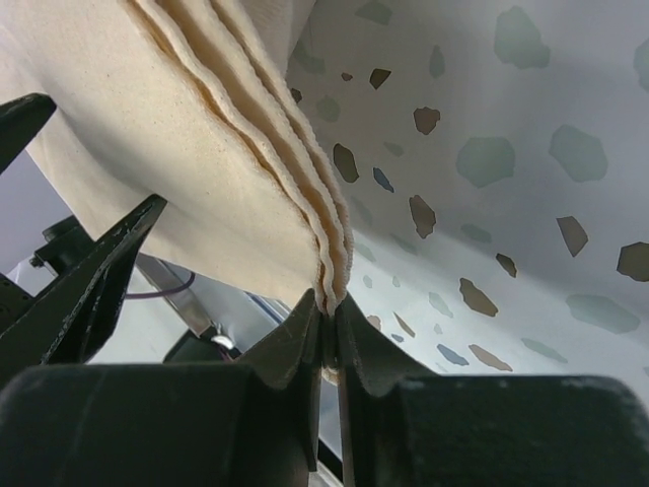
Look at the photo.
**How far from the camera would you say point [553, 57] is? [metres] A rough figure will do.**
About 0.09 m

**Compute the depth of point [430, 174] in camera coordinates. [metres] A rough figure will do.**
About 0.14 m

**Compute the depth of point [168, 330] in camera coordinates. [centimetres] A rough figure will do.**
About 260 cm

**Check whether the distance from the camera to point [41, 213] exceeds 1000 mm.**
No

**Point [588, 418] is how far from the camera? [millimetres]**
About 31 mm

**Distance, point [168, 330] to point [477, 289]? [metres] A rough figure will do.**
About 2.74 m

